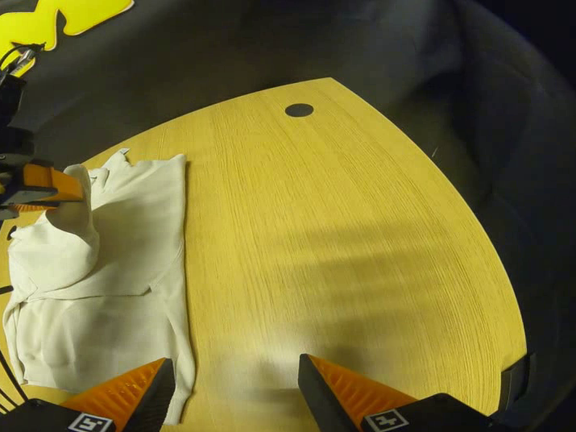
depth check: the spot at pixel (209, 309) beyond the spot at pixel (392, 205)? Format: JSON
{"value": false}
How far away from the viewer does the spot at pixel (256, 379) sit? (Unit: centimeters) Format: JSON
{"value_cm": 20.6}
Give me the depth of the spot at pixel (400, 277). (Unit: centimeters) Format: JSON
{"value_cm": 25.3}
